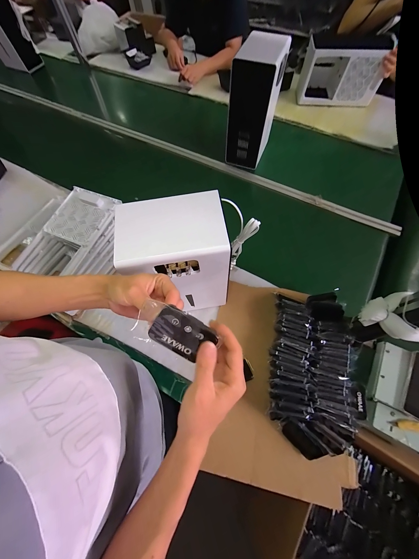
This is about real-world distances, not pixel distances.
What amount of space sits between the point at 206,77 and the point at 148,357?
1.536 m

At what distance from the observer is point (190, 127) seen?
1474 mm

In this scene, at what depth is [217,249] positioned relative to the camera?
36.4 centimetres

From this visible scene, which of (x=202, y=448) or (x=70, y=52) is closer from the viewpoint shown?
(x=202, y=448)

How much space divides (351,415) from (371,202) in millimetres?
1139

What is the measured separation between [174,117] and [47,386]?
1.762 m

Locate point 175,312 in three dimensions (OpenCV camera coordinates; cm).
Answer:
(-4.2, 4.2, 26.4)

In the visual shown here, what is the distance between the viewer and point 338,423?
490mm

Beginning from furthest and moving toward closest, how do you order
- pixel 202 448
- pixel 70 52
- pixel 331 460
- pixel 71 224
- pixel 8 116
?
pixel 70 52 > pixel 8 116 > pixel 71 224 > pixel 331 460 > pixel 202 448

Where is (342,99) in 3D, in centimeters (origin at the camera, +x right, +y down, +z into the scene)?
(67.3, -91.0, 106.5)

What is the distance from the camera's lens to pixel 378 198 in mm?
1128

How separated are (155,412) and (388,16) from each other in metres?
1.691

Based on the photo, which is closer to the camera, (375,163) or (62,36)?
(375,163)

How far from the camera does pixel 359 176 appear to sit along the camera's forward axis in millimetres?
1128

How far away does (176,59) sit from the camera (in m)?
1.271

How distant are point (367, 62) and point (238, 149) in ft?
2.335

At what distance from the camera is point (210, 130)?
1.389 meters

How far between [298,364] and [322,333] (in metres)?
0.109

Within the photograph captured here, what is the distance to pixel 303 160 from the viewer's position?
3.901 ft

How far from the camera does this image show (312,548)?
2.167ft

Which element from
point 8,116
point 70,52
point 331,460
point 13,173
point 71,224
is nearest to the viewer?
point 331,460

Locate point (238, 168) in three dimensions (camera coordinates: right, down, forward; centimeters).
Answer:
(13.4, -50.8, 96.0)

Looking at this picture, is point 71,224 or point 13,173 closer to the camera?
point 71,224
